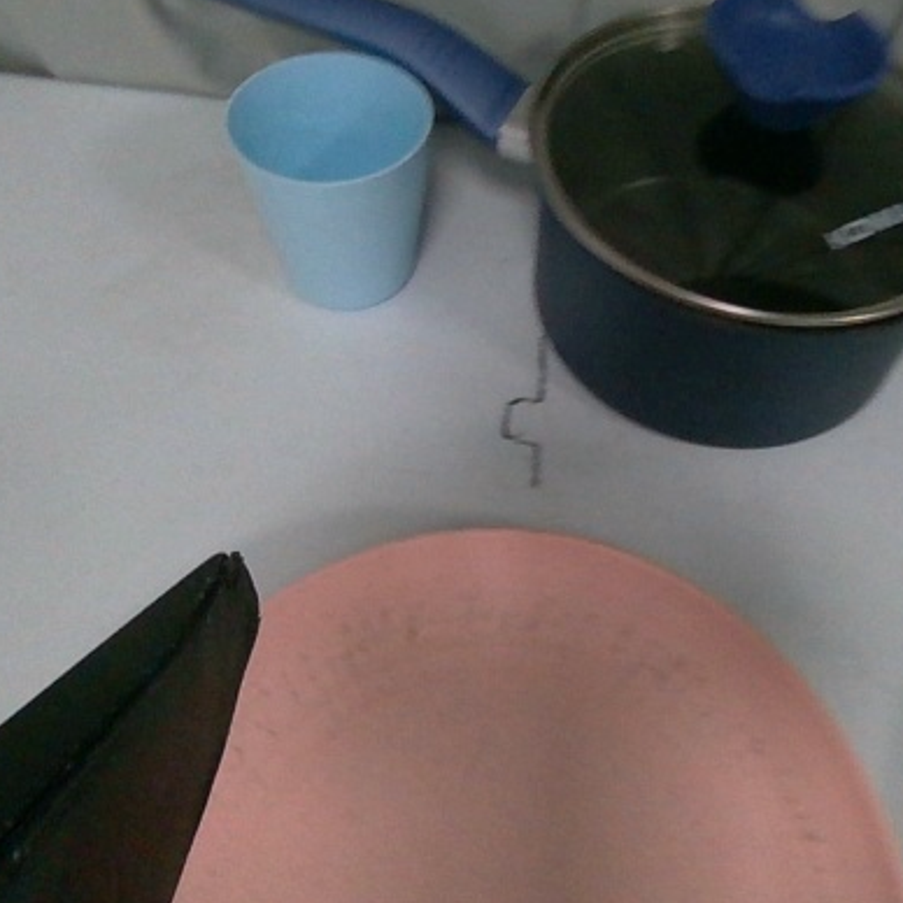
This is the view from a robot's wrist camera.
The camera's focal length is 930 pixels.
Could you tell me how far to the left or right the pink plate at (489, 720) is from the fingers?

left: 2.1 centimetres

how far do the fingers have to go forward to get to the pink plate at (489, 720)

12.4 centimetres

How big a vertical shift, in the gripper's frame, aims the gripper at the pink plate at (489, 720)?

down: 17.8 centimetres

